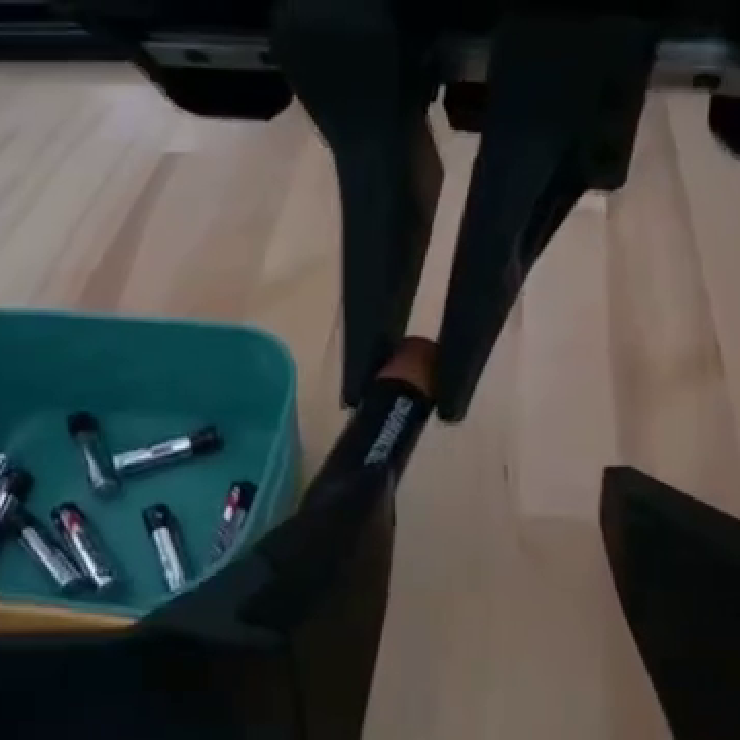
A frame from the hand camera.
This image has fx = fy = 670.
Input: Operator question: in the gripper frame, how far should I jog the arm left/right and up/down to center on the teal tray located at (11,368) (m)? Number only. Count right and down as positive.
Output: [-0.186, 0.035]
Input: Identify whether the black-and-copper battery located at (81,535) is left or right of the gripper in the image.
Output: left
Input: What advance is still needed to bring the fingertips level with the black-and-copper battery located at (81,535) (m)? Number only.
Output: 0.119
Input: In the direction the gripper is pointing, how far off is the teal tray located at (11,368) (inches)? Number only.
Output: 6.3
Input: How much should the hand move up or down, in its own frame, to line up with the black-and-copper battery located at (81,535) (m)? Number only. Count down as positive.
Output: 0.087
